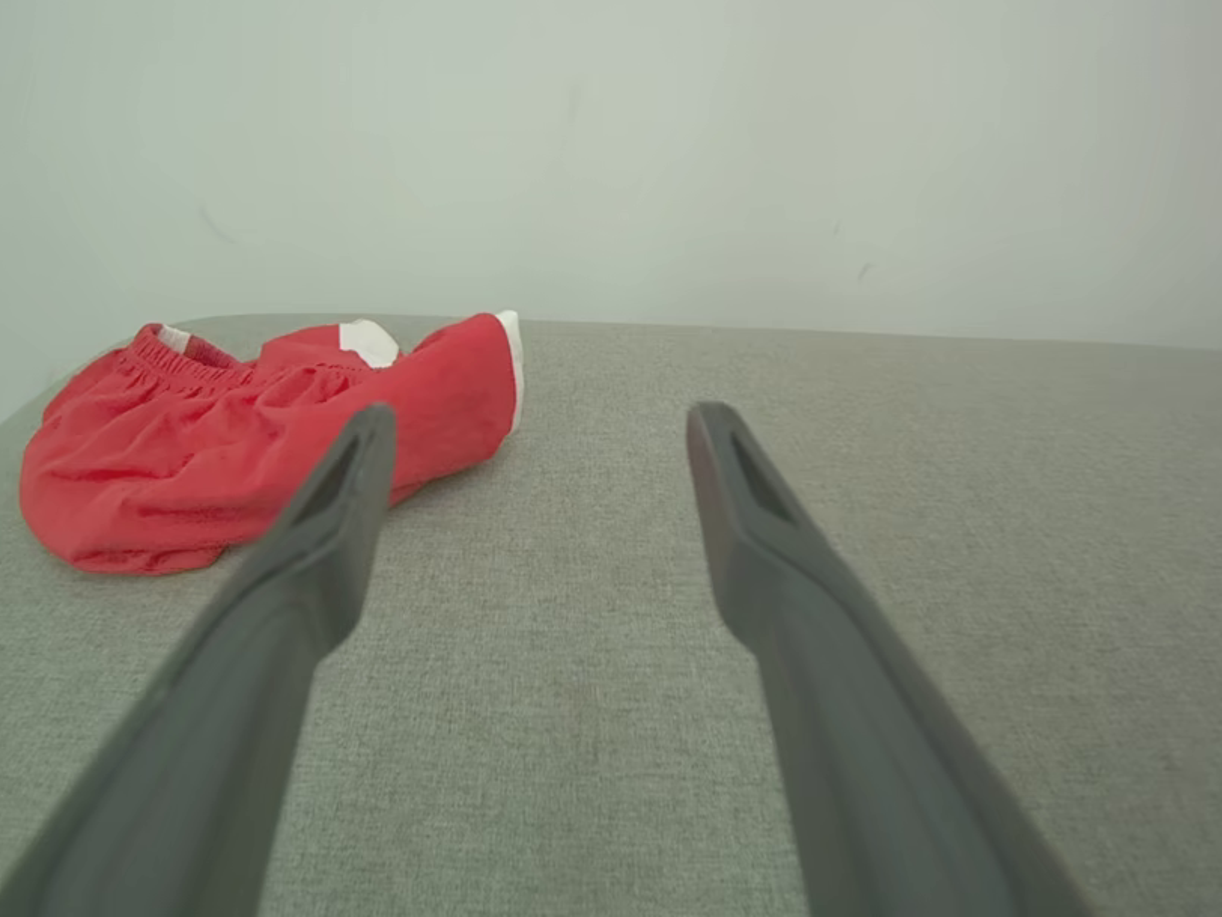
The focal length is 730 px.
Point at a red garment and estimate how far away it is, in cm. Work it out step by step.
Pixel: (187, 432)
Opposite edges: (24, 453), (502, 437)
Size in the image = sqrt((502 - 24)^2 + (453 - 437)^2) = 478 px
Real size ≈ 21.6 cm
Depth = focal length * real size / size in the image = 730 * 21.6 / 478 = 33.0 cm
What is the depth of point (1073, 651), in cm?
24.9
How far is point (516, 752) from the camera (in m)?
0.220
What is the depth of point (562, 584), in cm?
27.2
